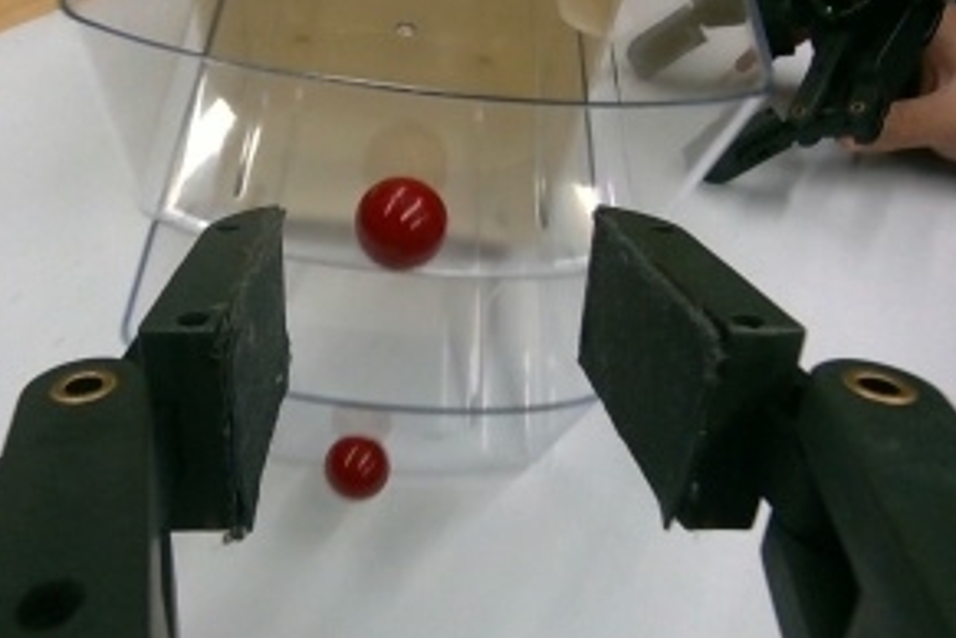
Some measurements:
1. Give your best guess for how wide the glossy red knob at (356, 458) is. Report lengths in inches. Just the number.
0.6
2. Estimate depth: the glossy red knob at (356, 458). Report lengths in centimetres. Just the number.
18.1
